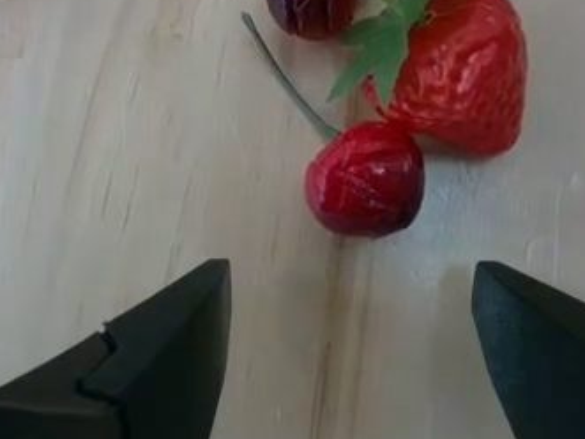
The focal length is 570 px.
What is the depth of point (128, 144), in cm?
12.5
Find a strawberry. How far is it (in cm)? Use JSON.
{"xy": [456, 38], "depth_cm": 9.9}
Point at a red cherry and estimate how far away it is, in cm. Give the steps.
Pixel: (366, 179)
Edge pixels: (304, 178), (425, 178)
Apparent size = 425 - 304 = 121 px
Real size ~ 2.3 cm
Distance from the camera = focal length * real size / apparent size = 570 * 2.3 / 121 = 10.8 cm
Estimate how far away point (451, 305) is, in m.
0.12
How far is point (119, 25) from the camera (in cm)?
12.8
